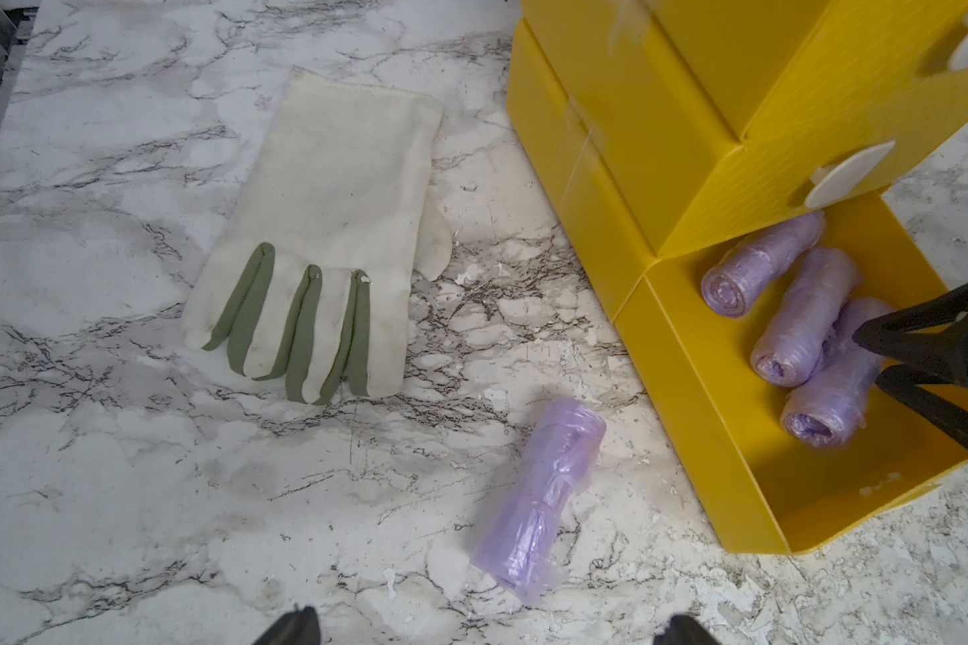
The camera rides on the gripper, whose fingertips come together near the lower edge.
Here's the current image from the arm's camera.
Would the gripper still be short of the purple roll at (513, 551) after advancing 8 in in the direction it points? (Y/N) N.
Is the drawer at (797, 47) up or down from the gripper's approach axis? Up.
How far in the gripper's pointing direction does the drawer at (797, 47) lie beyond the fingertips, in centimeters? 11.5 cm.
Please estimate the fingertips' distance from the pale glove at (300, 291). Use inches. 10.3 in.
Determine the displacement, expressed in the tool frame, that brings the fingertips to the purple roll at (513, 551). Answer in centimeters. 1.6 cm to the right / 9.3 cm down / 10.8 cm forward.
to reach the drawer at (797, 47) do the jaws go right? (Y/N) Y.
